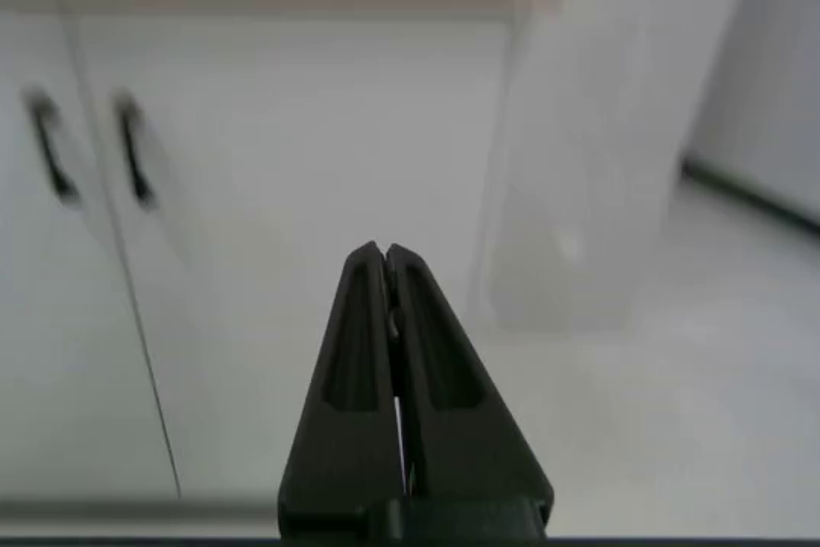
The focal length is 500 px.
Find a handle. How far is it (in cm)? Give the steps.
Pixel: (129, 113)
Edges: (125, 94), (144, 207)
Apparent span = sqrt((144 - 125)^2 + (207 - 94)^2) = 115 px
Physical span ≈ 10.6 cm
Distance = focal length * physical span / apparent span = 500 * 10.6 / 115 = 46.1 cm
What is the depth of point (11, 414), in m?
0.626
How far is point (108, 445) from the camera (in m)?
0.653
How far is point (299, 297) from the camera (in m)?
0.551
